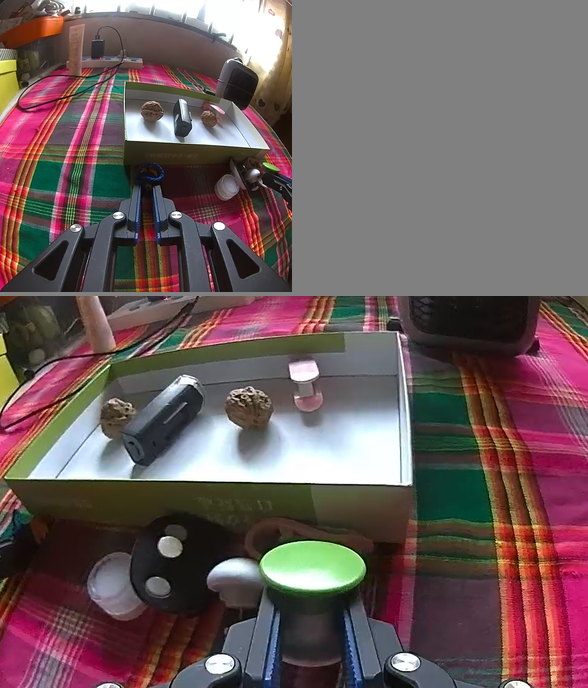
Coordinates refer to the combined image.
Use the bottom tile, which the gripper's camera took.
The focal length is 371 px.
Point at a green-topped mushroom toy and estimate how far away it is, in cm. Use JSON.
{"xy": [313, 568], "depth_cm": 11.4}
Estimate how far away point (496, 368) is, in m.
0.249
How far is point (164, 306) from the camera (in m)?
0.450
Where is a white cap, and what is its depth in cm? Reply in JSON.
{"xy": [116, 586], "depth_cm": 14.1}
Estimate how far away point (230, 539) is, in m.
0.157
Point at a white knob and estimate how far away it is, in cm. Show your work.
Location: (235, 574)
Edge pixels: (236, 558), (236, 609)
Size in the image = 609 - 558 = 51 px
Actual size: about 1.9 cm
Distance from the camera = focal length * actual size / size in the image = 371 * 1.9 / 51 = 13.8 cm
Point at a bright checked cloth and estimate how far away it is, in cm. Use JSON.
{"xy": [580, 469], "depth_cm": 16.9}
